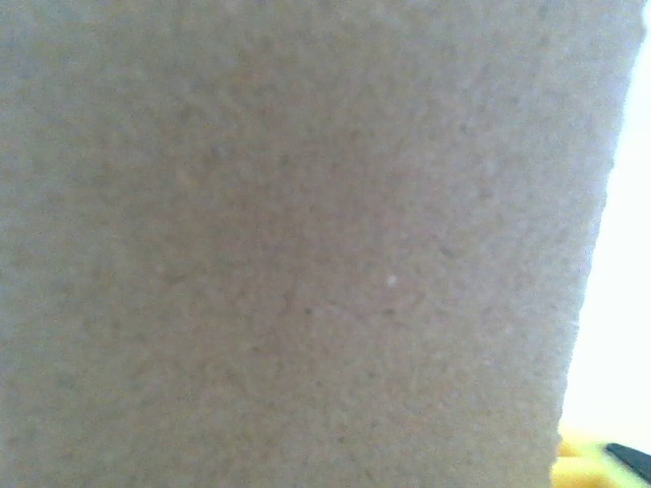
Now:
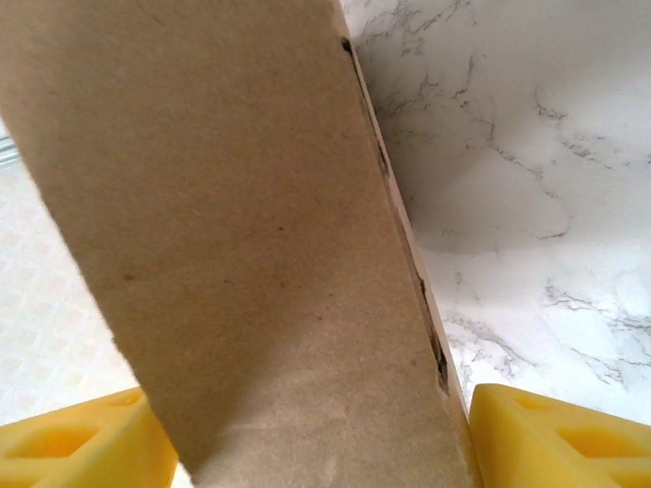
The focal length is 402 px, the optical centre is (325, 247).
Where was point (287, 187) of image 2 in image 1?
out of view
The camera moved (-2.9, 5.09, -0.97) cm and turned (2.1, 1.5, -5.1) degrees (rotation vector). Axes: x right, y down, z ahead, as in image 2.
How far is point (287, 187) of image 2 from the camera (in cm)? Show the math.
In image 1: out of view, so can't triangulate
Depth by eye ≈ 6.6 cm
